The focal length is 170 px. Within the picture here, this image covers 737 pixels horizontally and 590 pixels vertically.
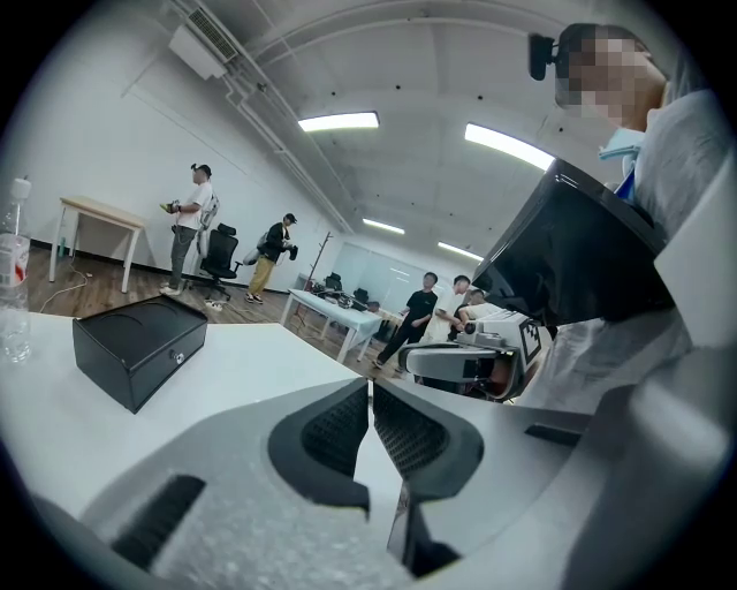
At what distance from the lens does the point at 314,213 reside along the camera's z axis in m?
4.526

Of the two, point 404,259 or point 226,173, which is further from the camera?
point 404,259

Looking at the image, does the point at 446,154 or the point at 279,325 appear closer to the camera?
the point at 279,325

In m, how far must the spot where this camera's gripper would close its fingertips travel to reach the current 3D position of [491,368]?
0.143

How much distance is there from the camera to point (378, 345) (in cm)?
384.5

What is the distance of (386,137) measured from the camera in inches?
100.07

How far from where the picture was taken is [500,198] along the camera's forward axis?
2769 mm

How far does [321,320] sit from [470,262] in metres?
4.524

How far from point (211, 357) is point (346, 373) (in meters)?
0.372

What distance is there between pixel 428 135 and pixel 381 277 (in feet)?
12.334

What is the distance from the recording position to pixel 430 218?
15.134 feet

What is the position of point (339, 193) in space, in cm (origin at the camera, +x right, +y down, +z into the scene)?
(-84.7, -281.9, 448.6)

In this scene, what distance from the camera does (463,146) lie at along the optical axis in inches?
83.69

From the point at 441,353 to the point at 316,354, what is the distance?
1.651ft

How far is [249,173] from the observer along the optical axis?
8.063ft

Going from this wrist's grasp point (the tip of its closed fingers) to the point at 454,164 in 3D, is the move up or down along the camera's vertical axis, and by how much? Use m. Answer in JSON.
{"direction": "up", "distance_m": 2.397}

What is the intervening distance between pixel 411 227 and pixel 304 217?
3356mm

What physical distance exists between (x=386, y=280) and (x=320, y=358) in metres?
4.730

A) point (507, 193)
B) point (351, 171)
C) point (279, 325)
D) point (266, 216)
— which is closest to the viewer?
point (279, 325)

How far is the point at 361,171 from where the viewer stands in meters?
3.757

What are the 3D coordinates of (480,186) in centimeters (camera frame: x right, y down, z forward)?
(218.6, -209.3, 275.3)

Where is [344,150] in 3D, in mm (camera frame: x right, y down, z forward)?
(-534, -3144, 3193)

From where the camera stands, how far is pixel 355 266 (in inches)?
216.19

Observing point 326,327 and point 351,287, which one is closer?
point 326,327

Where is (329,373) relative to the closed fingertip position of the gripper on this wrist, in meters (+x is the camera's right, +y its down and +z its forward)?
(-0.124, 0.187, 0.369)

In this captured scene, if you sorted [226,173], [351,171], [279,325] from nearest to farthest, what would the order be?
[279,325]
[226,173]
[351,171]

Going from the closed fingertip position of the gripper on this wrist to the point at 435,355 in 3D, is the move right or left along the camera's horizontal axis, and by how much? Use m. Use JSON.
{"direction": "right", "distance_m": 0.056}
